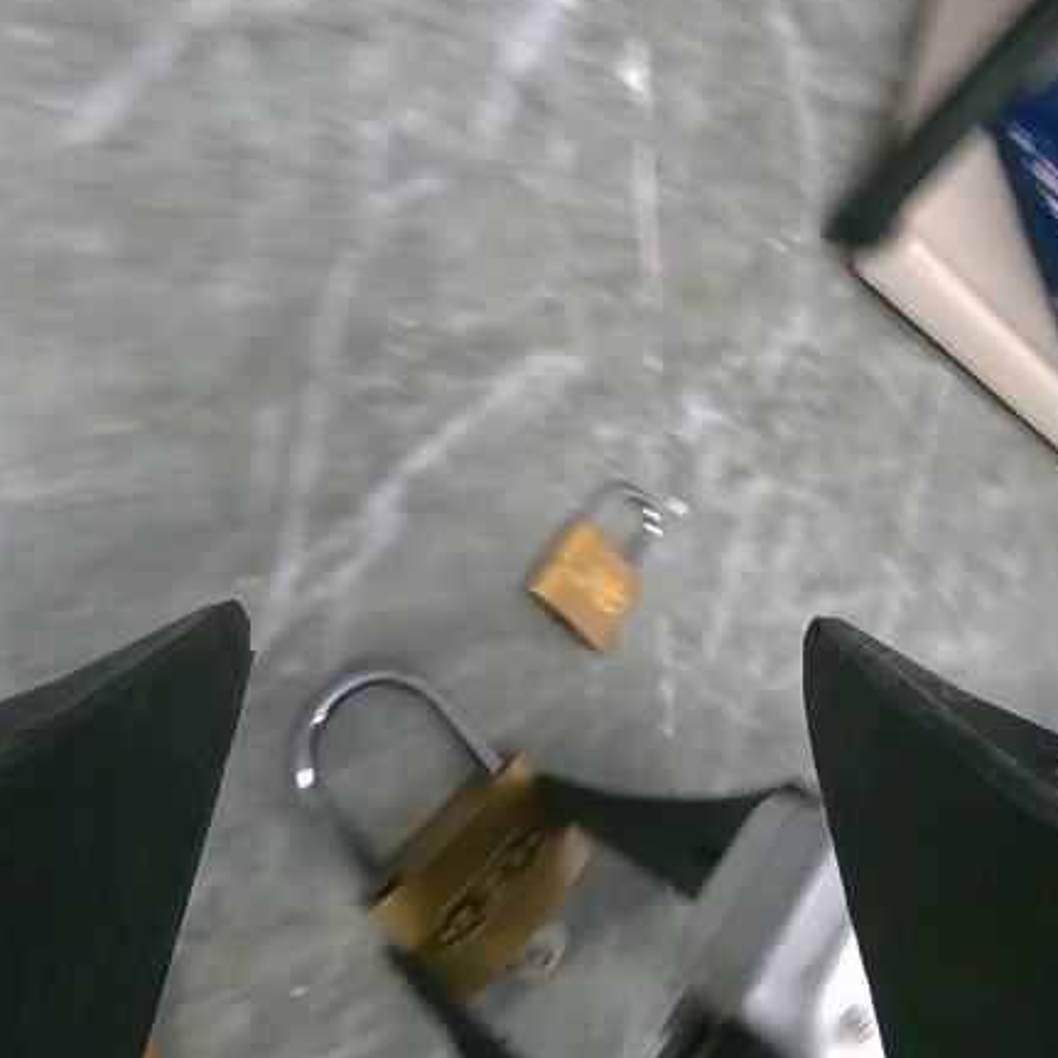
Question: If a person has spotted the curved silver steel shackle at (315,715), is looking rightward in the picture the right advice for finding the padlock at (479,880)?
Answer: yes

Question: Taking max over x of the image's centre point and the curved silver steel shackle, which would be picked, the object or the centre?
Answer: the centre

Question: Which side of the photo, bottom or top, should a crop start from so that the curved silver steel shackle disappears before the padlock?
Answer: top

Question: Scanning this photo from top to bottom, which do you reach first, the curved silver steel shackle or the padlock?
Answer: the curved silver steel shackle

